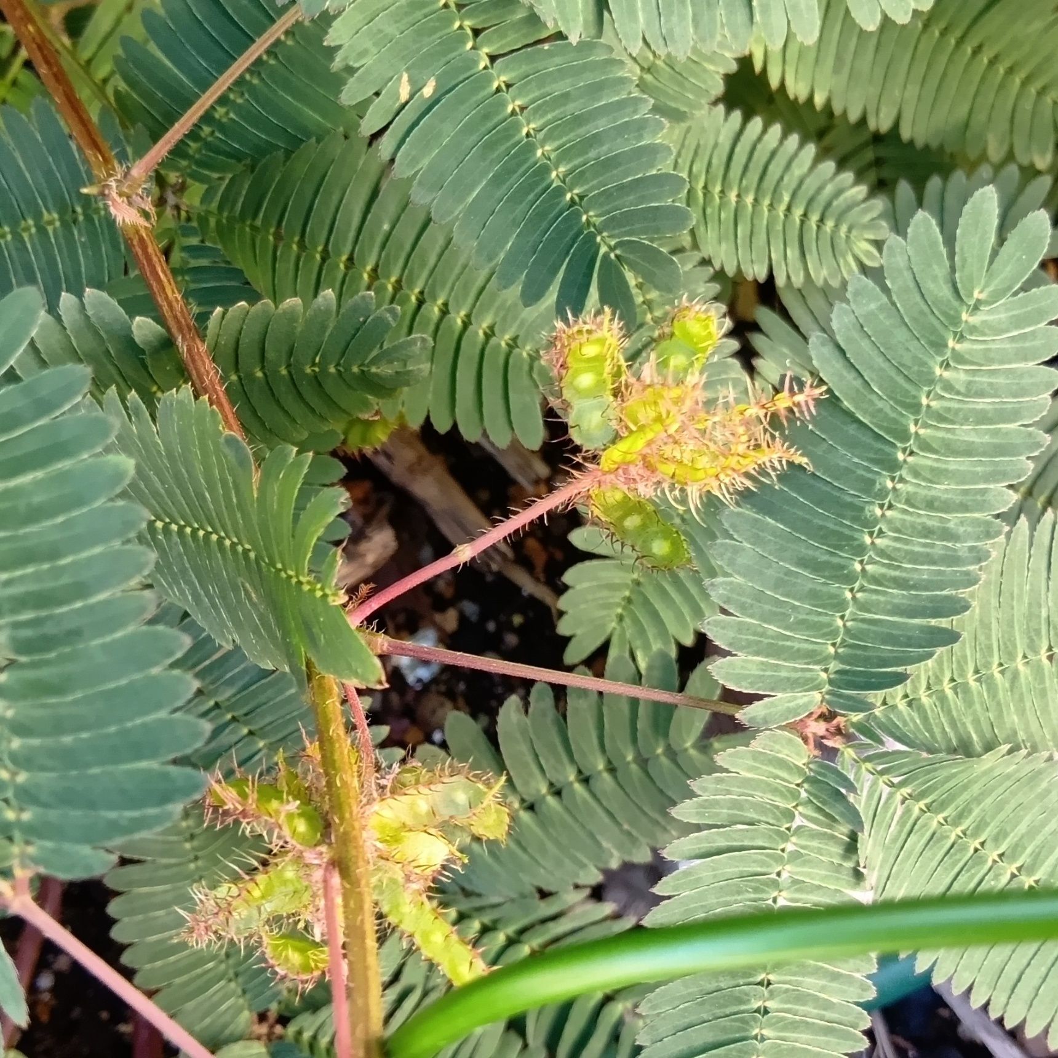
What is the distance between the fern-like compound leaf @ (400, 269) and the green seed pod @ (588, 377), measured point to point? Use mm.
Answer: 24 millimetres
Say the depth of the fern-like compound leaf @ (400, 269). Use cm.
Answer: 10.8 centimetres
